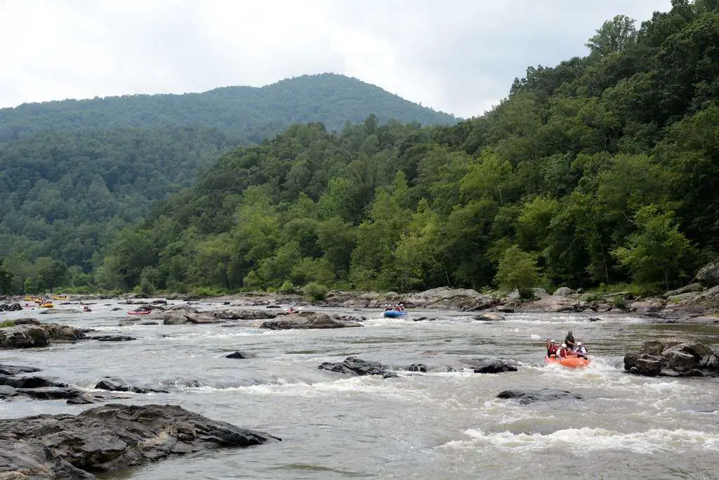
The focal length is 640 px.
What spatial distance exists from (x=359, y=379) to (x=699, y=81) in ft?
204

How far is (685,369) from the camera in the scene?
65.0ft

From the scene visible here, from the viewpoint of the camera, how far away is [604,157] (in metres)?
66.4

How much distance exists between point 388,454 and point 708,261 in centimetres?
4420

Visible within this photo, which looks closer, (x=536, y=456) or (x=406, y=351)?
(x=536, y=456)

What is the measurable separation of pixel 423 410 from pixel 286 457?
16.1 ft

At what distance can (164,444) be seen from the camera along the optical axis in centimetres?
1170

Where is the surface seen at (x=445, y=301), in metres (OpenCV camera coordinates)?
(8.38, 6.02, 62.31)

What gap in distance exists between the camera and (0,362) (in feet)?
78.1

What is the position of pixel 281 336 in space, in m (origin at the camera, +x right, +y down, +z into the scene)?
(-4.23, 5.19, 34.53)

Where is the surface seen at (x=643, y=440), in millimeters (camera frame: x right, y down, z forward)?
(5491, 3869, 12367)

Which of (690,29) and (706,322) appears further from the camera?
(690,29)

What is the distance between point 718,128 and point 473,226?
31.4 metres

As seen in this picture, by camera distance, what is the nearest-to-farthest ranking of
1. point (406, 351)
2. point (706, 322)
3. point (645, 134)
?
point (406, 351), point (706, 322), point (645, 134)

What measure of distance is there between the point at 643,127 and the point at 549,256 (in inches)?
823

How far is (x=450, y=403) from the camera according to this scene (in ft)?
53.6

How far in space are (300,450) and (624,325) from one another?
28.9 m

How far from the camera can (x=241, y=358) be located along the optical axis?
25062 mm

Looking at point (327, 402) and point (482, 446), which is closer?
point (482, 446)

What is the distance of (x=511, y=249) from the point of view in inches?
2486

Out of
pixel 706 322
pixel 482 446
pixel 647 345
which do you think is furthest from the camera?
pixel 706 322

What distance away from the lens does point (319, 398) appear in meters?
17.5

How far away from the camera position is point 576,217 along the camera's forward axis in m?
60.3
